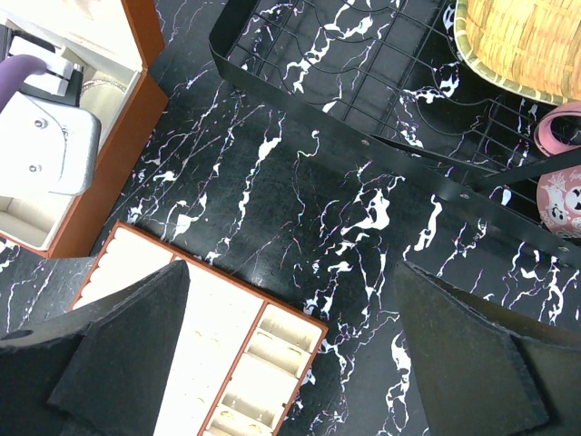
If only the right half of the picture were blacked out, would the wooden box at pixel <107, 35> be mostly blacked out too?
[A] yes
[B] no
Answer:
[B] no
Is the wooden box at pixel <107, 35> closer to the image's right edge than to its left edge?
[A] no
[B] yes
Answer:
[A] no
